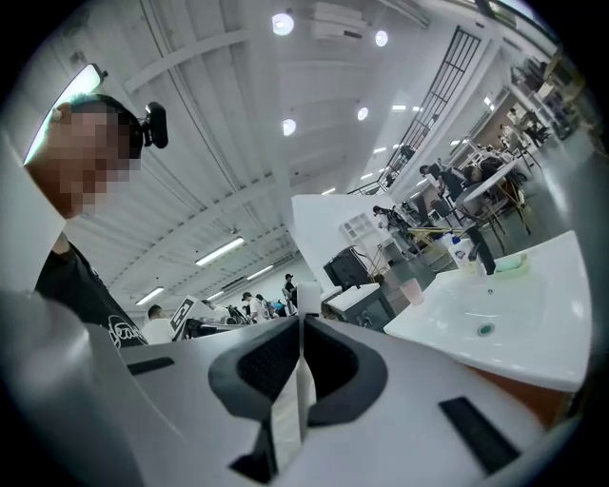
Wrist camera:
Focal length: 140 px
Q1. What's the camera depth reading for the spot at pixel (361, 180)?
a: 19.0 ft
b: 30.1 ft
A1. b: 30.1 ft

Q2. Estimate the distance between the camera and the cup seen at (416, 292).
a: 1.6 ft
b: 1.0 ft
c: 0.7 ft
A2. a: 1.6 ft

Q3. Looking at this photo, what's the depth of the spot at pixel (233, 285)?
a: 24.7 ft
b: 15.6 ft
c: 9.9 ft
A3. b: 15.6 ft

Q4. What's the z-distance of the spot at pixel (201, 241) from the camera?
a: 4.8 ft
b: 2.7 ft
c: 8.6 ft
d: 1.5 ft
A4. c: 8.6 ft

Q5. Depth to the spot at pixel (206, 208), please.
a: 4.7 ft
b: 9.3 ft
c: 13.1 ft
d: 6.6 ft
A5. d: 6.6 ft

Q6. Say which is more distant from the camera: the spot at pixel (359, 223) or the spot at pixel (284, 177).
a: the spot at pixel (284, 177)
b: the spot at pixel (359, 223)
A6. b: the spot at pixel (359, 223)

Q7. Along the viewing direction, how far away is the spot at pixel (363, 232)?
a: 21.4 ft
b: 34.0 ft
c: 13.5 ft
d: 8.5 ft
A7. c: 13.5 ft

